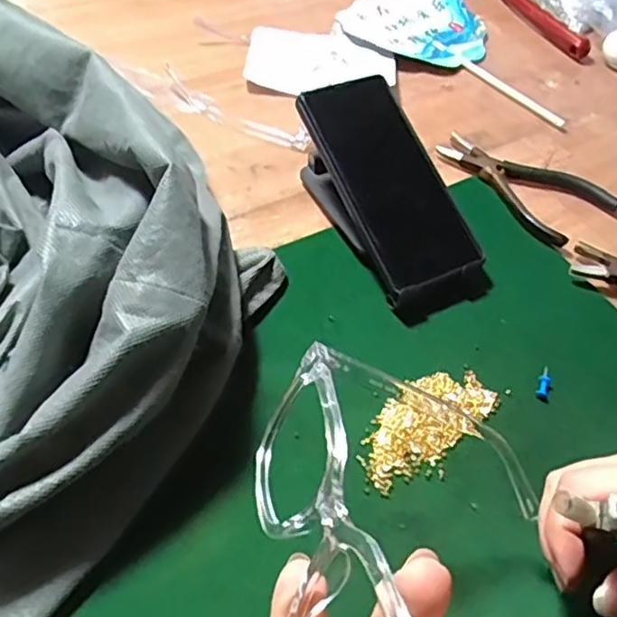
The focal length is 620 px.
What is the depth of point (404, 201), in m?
0.425
